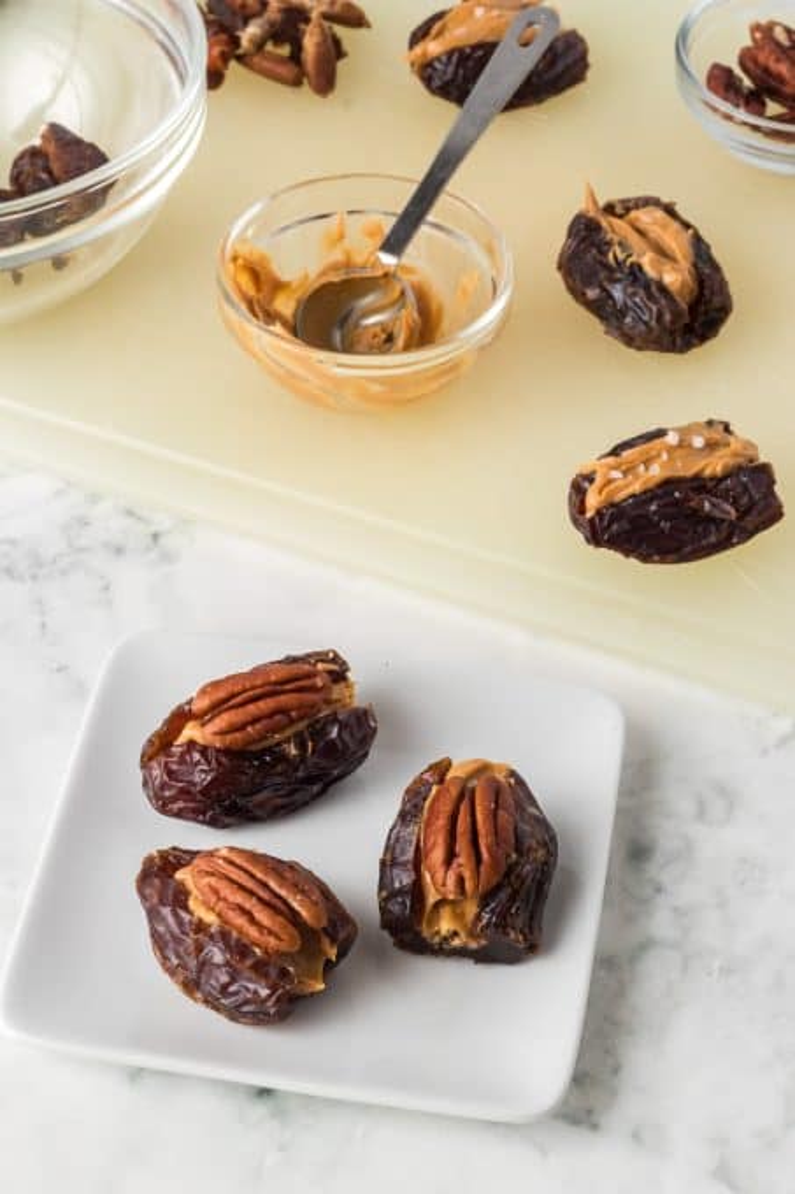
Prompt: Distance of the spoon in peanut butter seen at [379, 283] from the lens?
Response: ~0.672 m

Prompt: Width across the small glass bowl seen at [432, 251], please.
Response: ~0.067 m

